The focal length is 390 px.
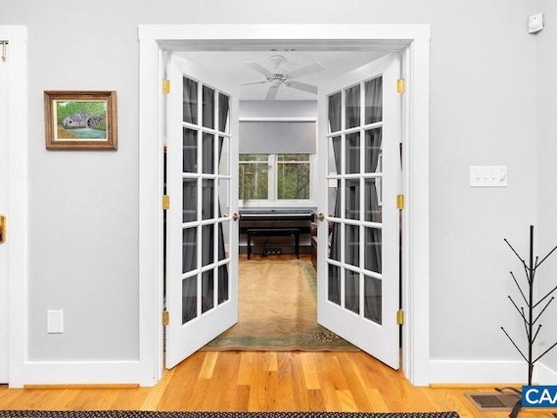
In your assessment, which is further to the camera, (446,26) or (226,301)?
(226,301)

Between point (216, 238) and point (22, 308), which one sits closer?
point (22, 308)

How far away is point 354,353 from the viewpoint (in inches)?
100

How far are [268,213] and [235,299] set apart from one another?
3.42m

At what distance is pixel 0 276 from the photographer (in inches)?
83.0

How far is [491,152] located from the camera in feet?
7.00

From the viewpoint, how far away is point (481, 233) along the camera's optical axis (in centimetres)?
215

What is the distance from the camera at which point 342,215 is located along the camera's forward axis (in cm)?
276

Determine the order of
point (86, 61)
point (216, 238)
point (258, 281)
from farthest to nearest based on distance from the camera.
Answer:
point (258, 281) → point (216, 238) → point (86, 61)

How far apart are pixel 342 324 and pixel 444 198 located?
113 cm

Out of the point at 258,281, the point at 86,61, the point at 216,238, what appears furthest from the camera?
the point at 258,281

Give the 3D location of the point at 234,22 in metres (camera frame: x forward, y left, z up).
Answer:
(2.11, 0.24, 1.02)

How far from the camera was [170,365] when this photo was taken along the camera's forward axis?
2267 mm

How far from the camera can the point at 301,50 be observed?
225 centimetres

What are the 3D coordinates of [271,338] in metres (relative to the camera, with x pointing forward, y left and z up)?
(2.81, 0.05, -0.94)

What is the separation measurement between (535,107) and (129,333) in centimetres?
254

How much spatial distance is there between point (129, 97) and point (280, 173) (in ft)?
15.9

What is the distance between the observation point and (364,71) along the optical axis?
2.51 meters

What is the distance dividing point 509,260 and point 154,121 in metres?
2.08

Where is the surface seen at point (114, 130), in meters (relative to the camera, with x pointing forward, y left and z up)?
(2.08, 0.88, 0.42)

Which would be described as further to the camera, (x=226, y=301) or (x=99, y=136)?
(x=226, y=301)

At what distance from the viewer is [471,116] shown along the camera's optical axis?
6.99 feet

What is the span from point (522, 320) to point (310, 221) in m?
4.27
